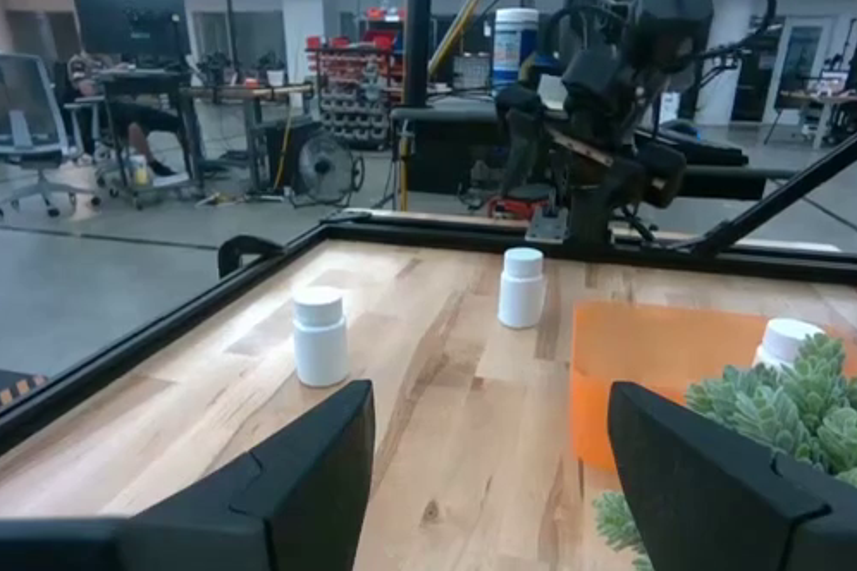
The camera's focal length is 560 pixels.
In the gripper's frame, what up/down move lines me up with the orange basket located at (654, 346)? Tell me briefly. The gripper should go 114 mm down.
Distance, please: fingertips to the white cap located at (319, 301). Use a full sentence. The distance from the fingertips to the white cap located at (319, 301) is 325 mm.
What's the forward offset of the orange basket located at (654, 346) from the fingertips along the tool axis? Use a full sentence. The axial distance from the jaws to the orange basket located at (654, 346) is 288 mm.
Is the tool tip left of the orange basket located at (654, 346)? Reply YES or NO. YES
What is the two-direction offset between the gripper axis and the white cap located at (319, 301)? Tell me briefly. Shift 104 mm left and 82 mm down.
